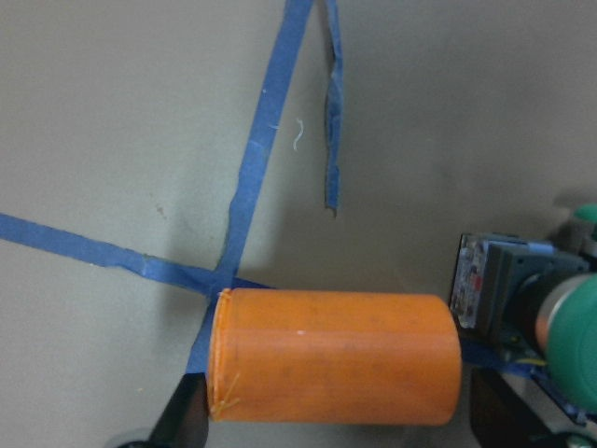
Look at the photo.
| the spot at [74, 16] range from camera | 162 millimeters |
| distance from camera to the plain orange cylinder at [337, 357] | 138 millimeters |
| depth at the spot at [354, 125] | 171 millimeters |
